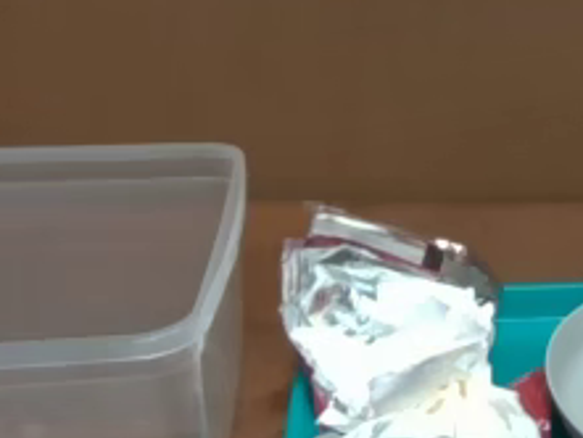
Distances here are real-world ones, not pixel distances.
Euclidean the spot at column 246, row 64–the spot at column 98, row 154 ... 202 millimetres
measured depth of the spot at column 259, row 93 ... 621 millimetres
proximity winner the spot at column 399, row 191 vs the spot at column 228, row 312 ... the spot at column 228, row 312
